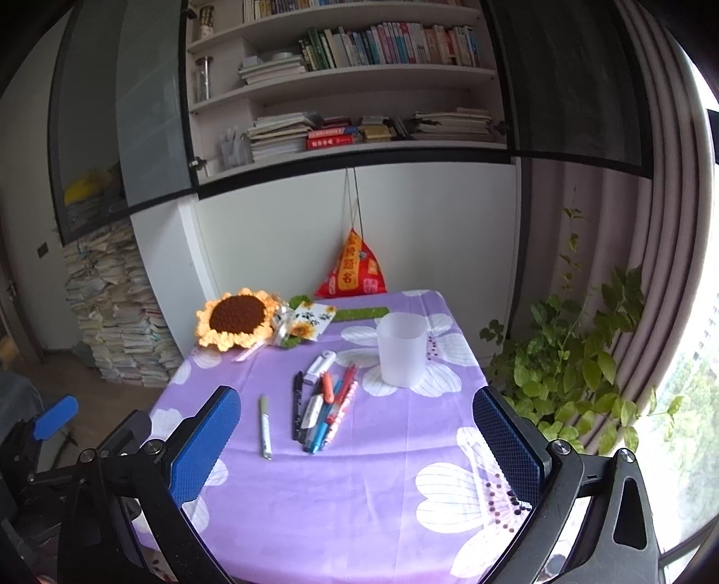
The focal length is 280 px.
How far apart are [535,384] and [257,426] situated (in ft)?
1.760

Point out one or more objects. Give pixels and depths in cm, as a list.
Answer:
- leafy plant (575, 360): 49.7 cm

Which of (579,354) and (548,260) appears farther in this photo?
(548,260)

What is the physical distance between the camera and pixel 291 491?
0.273m

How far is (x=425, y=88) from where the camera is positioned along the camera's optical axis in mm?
810

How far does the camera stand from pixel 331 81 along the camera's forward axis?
0.677m

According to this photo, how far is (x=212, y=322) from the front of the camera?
0.541 metres

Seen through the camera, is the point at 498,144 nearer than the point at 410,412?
No

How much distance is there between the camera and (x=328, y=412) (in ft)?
1.227

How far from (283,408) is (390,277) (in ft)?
1.939

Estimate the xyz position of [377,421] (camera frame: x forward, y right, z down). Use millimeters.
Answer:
(360, 28, 158)

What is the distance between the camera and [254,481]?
0.284 metres

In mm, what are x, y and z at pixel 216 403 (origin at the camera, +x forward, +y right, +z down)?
(95, -55, 38)

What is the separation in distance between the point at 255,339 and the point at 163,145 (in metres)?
0.719

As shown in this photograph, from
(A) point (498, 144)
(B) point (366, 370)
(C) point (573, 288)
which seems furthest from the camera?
(A) point (498, 144)

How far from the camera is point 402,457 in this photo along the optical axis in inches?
11.96

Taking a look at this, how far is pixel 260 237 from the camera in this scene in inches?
31.81

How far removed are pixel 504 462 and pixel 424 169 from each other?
80.1 cm
